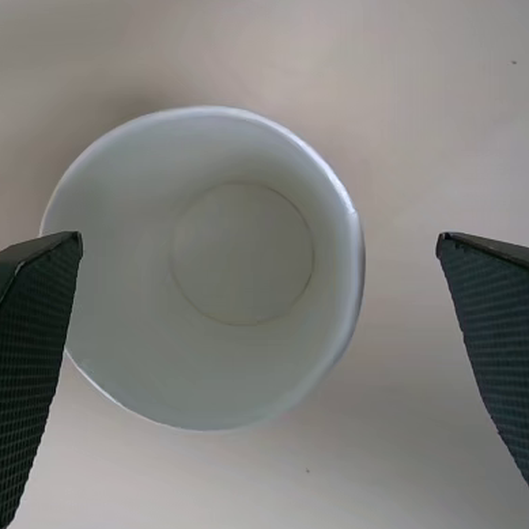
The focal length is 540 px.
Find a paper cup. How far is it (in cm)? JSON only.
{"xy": [219, 291], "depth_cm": 21.4}
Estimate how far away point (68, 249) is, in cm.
9.8
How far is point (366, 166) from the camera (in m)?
0.20
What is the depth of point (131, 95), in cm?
22.5
